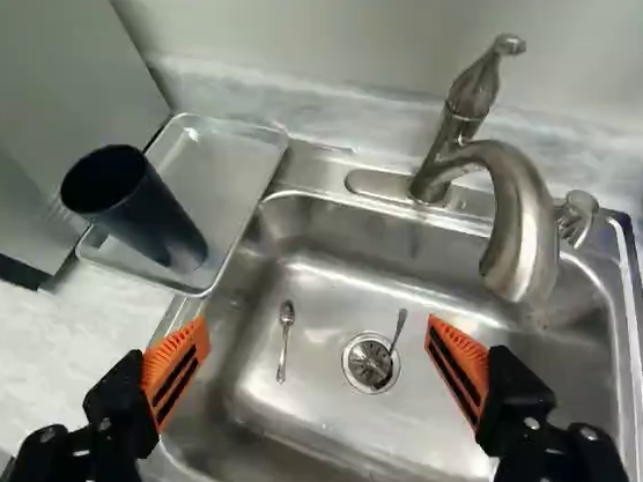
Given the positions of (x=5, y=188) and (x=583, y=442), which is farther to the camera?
(x=5, y=188)

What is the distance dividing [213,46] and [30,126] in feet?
0.938

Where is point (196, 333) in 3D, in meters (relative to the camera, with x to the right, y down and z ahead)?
(-0.075, 0.056, 0.161)

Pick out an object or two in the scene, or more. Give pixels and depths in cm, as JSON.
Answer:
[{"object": "dark cup", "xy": [153, 222], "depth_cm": 29.3}, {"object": "metal tray", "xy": [227, 163], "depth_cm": 50.5}, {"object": "spoon", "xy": [286, 333], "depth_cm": 55.3}, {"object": "sink", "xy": [419, 283], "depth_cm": 56.3}, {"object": "faucet", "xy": [518, 231], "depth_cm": 20.2}]

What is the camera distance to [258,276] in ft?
1.646

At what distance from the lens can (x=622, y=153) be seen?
0.387 meters

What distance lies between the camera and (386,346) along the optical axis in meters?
0.547

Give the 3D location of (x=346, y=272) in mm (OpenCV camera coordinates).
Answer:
(53, 69, 594)

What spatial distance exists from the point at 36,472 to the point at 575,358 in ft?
1.826

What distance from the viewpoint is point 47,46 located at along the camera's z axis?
31.5 centimetres

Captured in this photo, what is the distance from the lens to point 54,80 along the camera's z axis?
0.330 metres

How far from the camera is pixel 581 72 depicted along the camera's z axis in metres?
0.352

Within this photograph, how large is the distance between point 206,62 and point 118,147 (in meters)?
0.281

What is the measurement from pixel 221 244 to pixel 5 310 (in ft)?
1.064

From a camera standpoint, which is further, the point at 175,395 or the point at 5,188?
the point at 5,188

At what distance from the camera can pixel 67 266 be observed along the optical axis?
407mm

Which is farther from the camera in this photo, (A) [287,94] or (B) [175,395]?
(A) [287,94]

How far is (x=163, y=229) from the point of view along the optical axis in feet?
1.014
